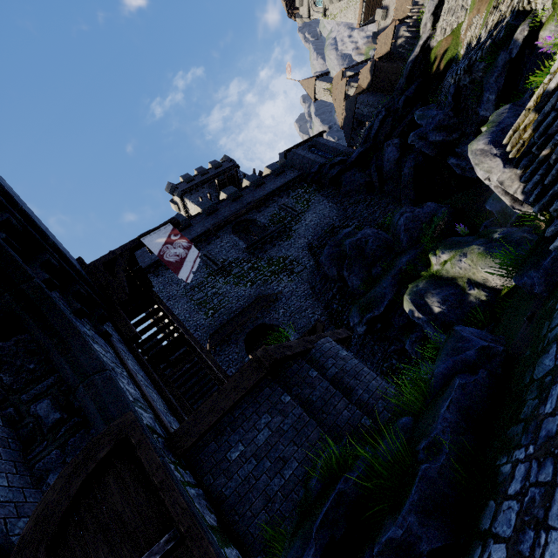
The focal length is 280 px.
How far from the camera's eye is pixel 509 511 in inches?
105

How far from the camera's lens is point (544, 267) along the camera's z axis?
4.96m

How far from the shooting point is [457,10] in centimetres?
2291

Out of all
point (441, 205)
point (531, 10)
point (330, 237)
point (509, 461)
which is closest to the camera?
point (509, 461)

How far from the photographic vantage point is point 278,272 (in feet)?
71.6

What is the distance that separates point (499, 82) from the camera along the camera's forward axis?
1320cm

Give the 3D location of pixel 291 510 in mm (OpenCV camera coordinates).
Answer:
(222, 4064, 4898)

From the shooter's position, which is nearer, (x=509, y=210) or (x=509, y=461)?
(x=509, y=461)

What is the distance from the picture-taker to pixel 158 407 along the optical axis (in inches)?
264

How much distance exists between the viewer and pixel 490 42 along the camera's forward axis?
12984 mm

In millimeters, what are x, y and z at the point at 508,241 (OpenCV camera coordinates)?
(8138, -1313, 9883)

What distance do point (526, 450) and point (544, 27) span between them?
16.1m

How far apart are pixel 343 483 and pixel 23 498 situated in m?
3.79

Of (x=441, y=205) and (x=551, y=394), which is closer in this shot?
(x=551, y=394)

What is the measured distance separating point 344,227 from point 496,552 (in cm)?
2283

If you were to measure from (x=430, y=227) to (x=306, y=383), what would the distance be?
1370 centimetres

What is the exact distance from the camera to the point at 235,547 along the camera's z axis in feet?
14.5

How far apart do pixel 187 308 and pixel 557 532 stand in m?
20.0

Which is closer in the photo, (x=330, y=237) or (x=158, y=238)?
(x=158, y=238)

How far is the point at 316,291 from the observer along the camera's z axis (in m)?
20.3

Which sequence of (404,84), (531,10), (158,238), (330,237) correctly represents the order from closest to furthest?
(158,238) → (531,10) → (330,237) → (404,84)

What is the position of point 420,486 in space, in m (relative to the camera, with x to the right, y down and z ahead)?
(1.70, 2.49, 3.34)

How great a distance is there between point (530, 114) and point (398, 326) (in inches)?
371
